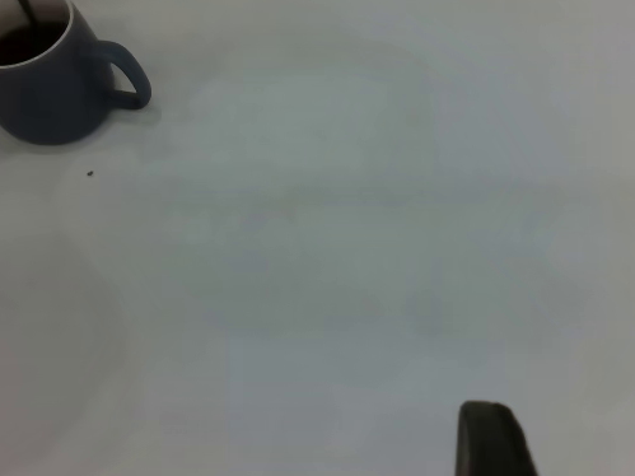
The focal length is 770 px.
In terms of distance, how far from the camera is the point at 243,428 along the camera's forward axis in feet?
1.57

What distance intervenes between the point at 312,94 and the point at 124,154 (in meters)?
0.15

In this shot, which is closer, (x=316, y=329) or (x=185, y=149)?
(x=316, y=329)

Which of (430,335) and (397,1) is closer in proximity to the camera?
(430,335)

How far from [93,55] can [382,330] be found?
0.926 ft

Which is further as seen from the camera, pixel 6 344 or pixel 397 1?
pixel 397 1

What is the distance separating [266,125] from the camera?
1.978 ft

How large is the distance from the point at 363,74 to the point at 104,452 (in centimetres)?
34.7

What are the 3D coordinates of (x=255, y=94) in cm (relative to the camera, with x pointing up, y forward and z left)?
(11.5, 61.9, 5.0)

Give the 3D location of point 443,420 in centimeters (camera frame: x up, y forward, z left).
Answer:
(-11.3, 47.7, -7.8)

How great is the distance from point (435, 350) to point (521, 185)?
14.7 centimetres

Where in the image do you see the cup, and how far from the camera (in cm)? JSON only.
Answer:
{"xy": [37, 92], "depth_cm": 54.5}

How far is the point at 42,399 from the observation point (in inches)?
19.44

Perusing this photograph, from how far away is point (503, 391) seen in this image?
1.594ft

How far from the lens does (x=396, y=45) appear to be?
2.107ft

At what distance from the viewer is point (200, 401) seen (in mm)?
489

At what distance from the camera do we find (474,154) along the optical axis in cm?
58.2

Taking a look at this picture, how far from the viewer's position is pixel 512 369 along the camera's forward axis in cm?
49.3
